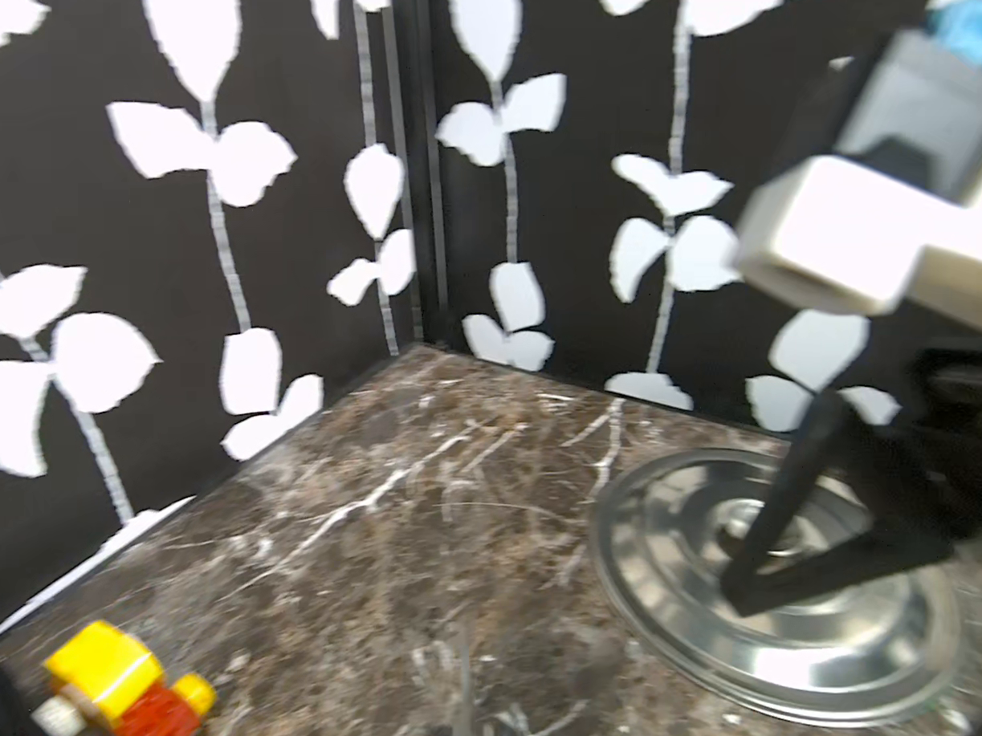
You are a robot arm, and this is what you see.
**Question:** How much does the yellow block at (99, 664) measure along its longest side?
**Answer:** 53mm.

**Question:** Now find how far the yellow block at (99, 664) is from the round steel lid at (849, 656).
**Answer:** Somewhere around 464mm.

**Question:** How far away does the round steel lid at (849, 656) sit from the point where this was shot?
**Answer:** That's 356mm.

**Question:** What distance is the yellow block at (99, 664) from the camera at?
**Answer:** The depth is 307mm.

